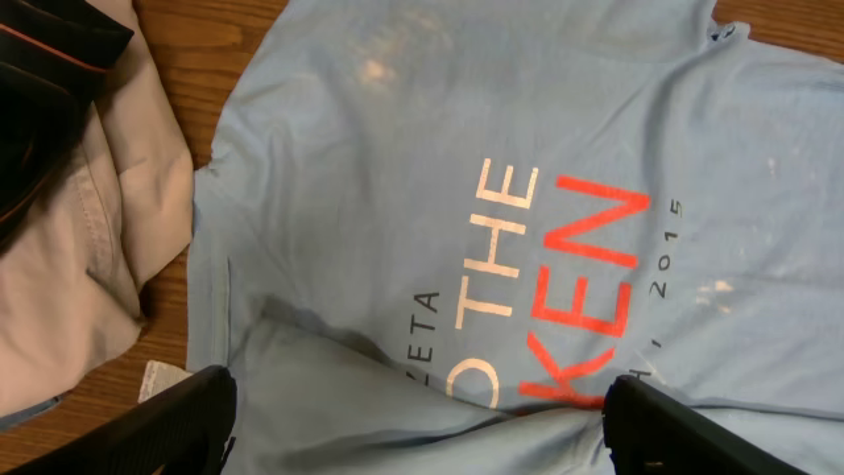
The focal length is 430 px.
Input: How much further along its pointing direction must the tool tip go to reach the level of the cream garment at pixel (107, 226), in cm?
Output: Approx. 10.2 cm
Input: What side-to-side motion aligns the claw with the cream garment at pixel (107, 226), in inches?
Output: Left 5.5 in
